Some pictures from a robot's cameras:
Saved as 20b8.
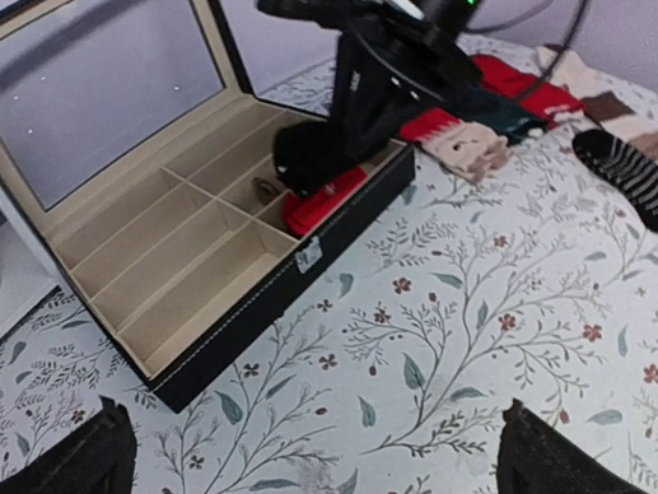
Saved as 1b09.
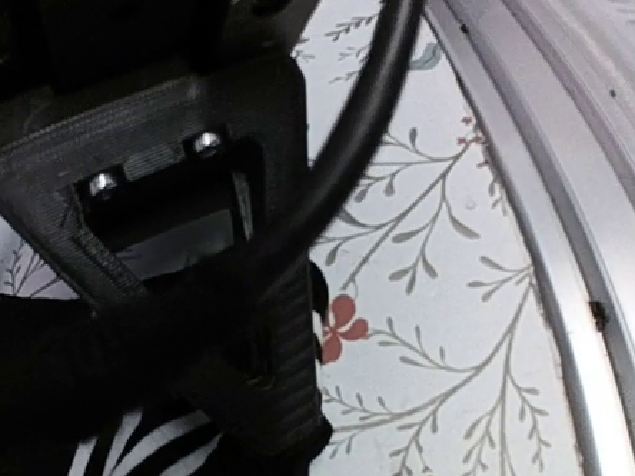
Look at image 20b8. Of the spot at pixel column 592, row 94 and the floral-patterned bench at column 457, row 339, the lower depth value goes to the floral-patterned bench at column 457, row 339.
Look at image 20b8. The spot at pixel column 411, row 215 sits forty-three centimetres from the camera.
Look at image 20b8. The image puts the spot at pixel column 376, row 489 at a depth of twenty-six centimetres.
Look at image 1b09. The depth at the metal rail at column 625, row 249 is thirteen centimetres.
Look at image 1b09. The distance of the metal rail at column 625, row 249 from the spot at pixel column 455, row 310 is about six centimetres.
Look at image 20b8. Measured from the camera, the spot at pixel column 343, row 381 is thirty-two centimetres away.
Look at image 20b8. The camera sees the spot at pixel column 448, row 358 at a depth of thirty-two centimetres.
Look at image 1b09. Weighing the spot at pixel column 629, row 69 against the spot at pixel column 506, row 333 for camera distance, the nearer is the spot at pixel column 506, row 333.
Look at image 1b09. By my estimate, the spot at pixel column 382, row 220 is fourteen centimetres from the camera.
